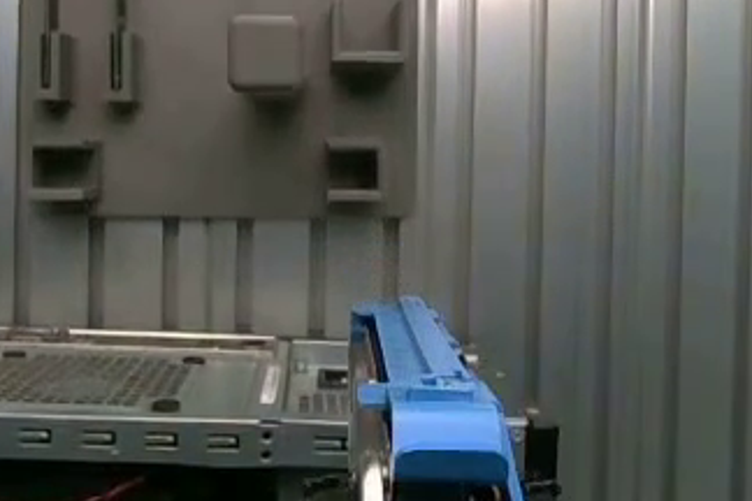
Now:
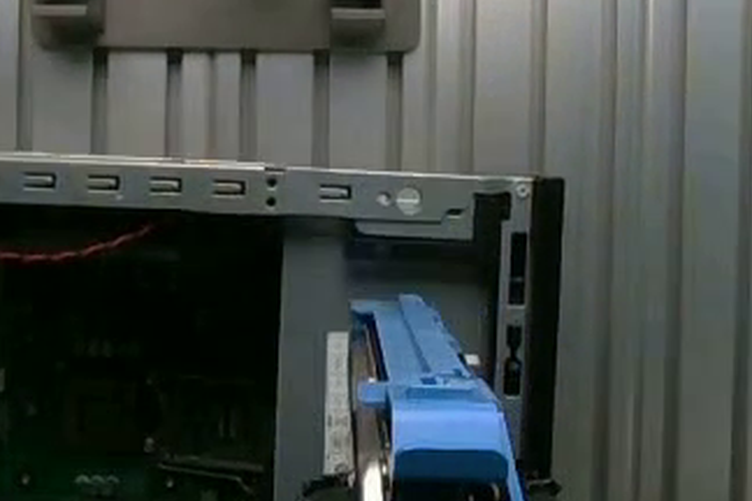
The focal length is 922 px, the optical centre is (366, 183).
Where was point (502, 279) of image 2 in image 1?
out of view
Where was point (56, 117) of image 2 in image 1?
[53, 282]
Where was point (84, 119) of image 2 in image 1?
[81, 284]
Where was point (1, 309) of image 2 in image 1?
out of view
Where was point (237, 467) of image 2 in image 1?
out of view
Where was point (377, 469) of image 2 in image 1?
on the gripper
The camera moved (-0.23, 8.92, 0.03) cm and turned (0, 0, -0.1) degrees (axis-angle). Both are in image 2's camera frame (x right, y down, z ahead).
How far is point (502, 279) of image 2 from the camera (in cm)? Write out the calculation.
Same point in image 1: out of view, so can't triangulate
Depth by eye ≈ 33.4 cm
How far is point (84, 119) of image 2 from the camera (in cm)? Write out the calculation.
Same point in image 1: (81, 284)
Lens distortion: small
Without the rotation = (81, 284) rotated by (0, 0, 0.1) degrees = (81, 284)
Shift in y = 284 - 119 = 165 px
Pixels from centre = 284 - 183 = 101 px
Depth = (focal length * move down - pixels from centre * move ahead) / shift = (922 * 8.92 - 101 * 0.03) / 165 = (8224.24 - 3.03) / 165 = 8221.21 / 165 = 49.8 cm
